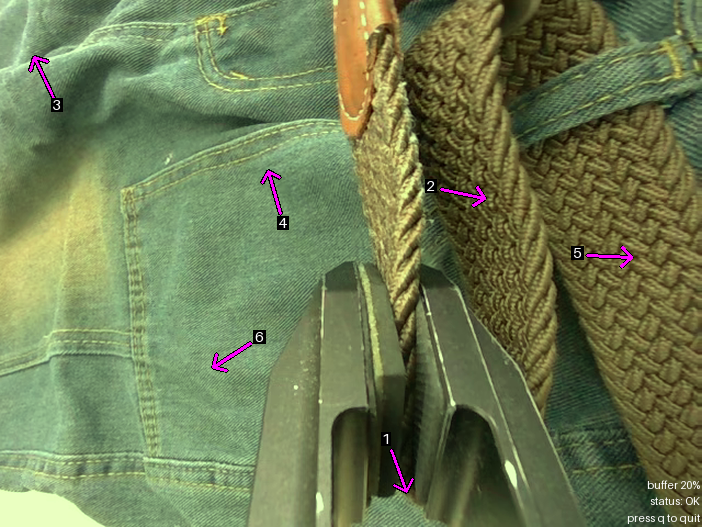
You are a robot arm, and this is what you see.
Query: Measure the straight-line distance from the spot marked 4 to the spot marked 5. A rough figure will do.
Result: Around 5 inches, point to point.
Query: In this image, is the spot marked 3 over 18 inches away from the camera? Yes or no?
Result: No.
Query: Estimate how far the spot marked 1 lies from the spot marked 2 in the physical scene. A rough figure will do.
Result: Somewhere around 2 inches.
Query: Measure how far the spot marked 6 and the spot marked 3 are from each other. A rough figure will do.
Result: Estimated: 8 inches.
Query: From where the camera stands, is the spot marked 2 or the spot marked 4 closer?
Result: That would be the spot marked 2.
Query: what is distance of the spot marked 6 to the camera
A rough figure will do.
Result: The camera is 7 inches from the spot marked 6.
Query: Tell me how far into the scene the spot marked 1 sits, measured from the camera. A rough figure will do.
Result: 3 inches from the camera.
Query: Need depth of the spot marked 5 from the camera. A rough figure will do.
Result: Looks like 4 inches.
